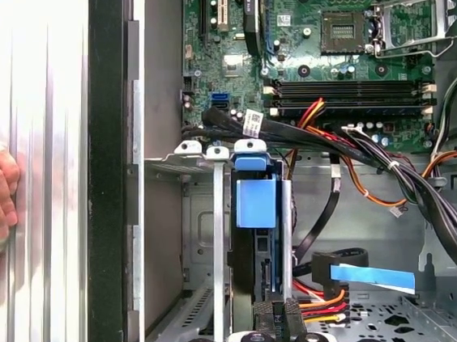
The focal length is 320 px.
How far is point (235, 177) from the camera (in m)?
0.179
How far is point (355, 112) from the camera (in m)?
0.298
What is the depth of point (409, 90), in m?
0.303
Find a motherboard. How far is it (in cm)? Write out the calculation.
Location: (269, 52)
Edges: (183, 71), (433, 71)
Span in the image = 433 - 183 = 250 px
Actual span ≈ 24.4 cm
Depth = focal length · actual span / span in the image = 320 · 24.4 / 250 = 31.2 cm
